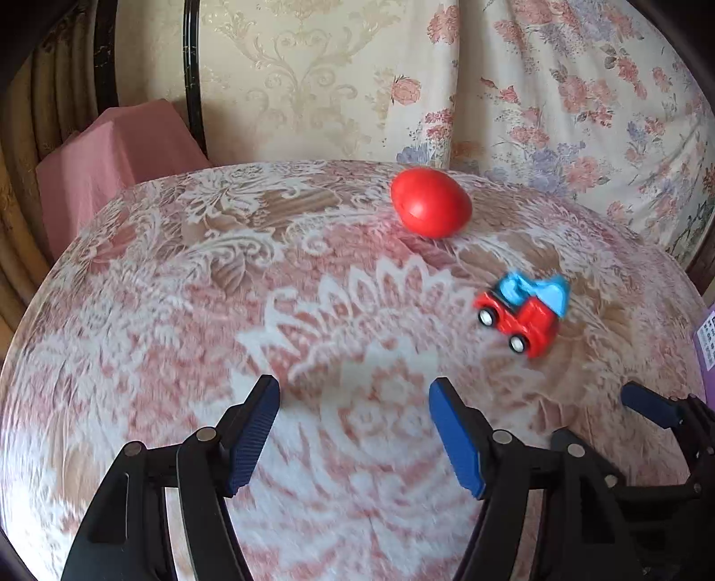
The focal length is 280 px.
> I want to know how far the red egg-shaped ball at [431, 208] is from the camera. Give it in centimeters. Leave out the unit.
17.6
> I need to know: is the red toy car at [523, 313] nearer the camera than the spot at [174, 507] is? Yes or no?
no
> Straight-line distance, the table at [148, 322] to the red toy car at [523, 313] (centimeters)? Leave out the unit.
22.7
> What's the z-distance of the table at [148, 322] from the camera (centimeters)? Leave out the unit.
14.0
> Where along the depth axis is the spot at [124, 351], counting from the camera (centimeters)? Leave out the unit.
12.5
